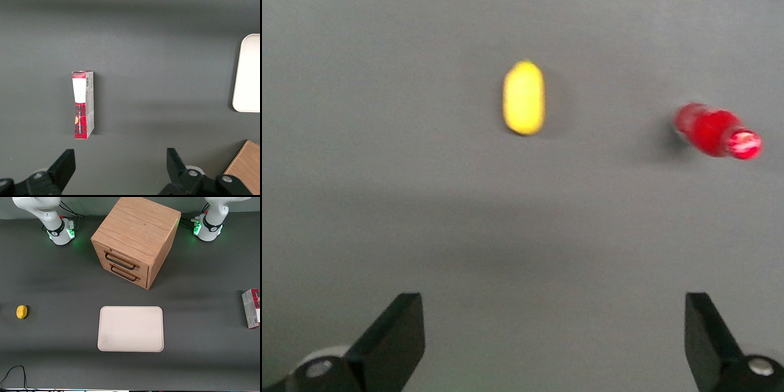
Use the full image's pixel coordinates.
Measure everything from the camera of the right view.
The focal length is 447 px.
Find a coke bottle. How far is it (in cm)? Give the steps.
Pixel: (717, 131)
Edge pixels: (712, 156), (723, 109)
Span in the image = sqrt((723 - 712)**2 + (156 - 109)**2) = 48 px
True span ~ 5.1 cm
Distance from the camera = focal length * true span / span in the image = 447 * 5.1 / 48 = 47.5 cm
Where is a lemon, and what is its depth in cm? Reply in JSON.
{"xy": [523, 97], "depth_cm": 51.4}
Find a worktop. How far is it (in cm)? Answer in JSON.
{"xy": [375, 9], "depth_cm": 53.9}
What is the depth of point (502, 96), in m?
0.560
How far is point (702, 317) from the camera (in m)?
0.120
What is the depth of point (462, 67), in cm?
55.3
